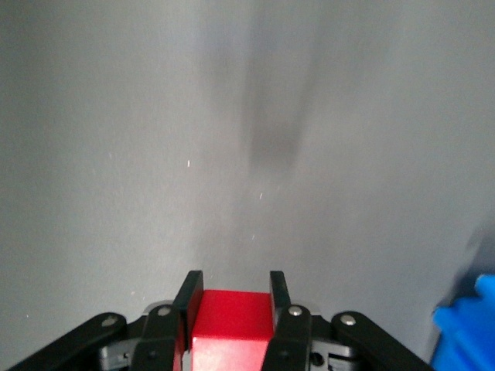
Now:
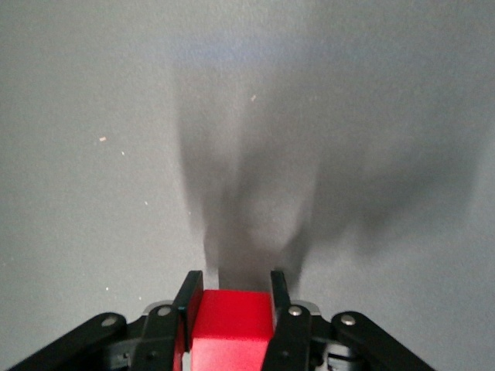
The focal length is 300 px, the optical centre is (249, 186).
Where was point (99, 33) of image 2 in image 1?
[131, 252]
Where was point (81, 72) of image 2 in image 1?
[119, 267]
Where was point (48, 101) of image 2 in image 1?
[97, 278]
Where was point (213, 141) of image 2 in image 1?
hidden
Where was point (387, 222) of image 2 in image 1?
hidden
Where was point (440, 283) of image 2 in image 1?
hidden
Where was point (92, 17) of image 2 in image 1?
[128, 246]
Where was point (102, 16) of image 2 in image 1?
[134, 246]
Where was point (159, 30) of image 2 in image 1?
[163, 252]
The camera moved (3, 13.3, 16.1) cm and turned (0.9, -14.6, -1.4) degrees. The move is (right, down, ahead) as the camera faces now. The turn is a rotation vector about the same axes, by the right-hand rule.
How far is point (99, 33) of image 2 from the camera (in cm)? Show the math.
Match in image 1: (131, 252)
Lens distortion: small
With the camera's turn undone = (131, 252) rotated by (-0.9, 14.6, 1.4) degrees = (211, 251)
Disparity in y = 251 − 33 = 218 px
Pixels from centre = 251 − 186 = 65 px
Depth = (focal length × move down − pixels from centre × move ahead) / disparity = (300 × 13.3 − 65 × 16.1) / 218 = (3990 − 1046.5) / 218 = 2943.5 / 218 = 13.5 cm
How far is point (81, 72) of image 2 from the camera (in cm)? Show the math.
Match in image 1: (119, 267)
Lens distortion: small
With the camera's turn undone = (119, 267) rotated by (-0.9, 14.6, 1.4) degrees = (200, 264)
Disparity in y = 264 − 72 = 192 px
Pixels from centre = 264 − 186 = 78 px
Depth = (focal length × move down − pixels from centre × move ahead) / disparity = (300 × 13.3 − 78 × 16.1) / 192 = (3990 − 1255.8) / 192 = 2734.2 / 192 = 14.2 cm
